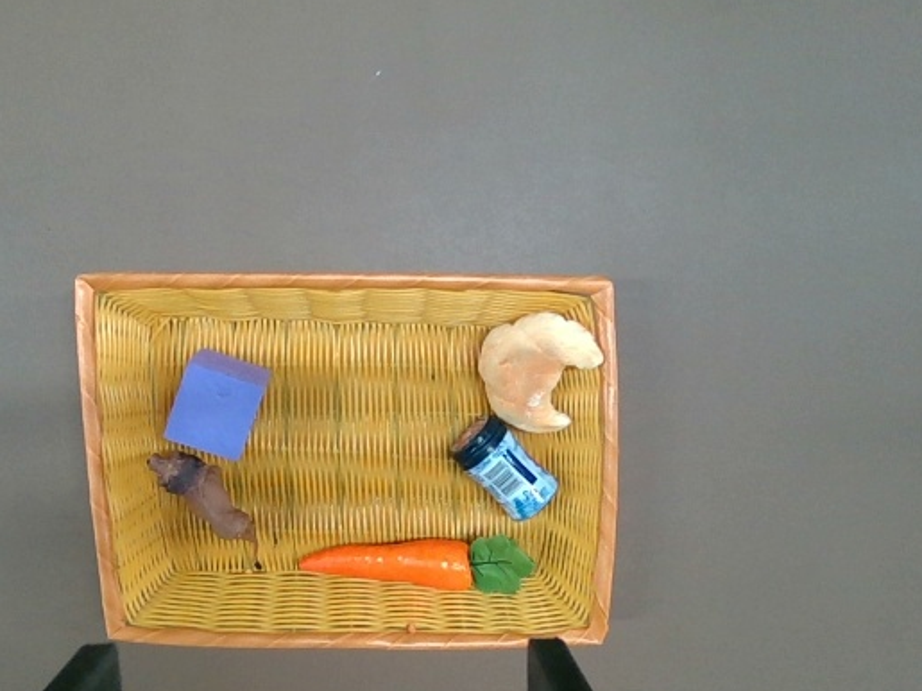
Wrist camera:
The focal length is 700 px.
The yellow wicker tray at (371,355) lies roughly 42 centimeters from the fingertips.
